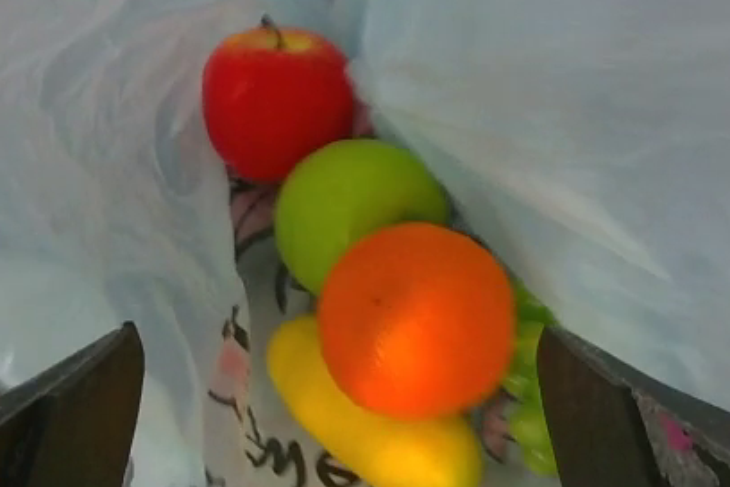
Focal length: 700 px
To line up with the yellow oblong fruit at (421,462), the gripper should sidestep right.
Horizontal move in the image needed to bring the yellow oblong fruit at (421,462) to the red apple: left.
Toward the red apple, the yellow oblong fruit at (421,462) must move in the image in this vertical direction: up.
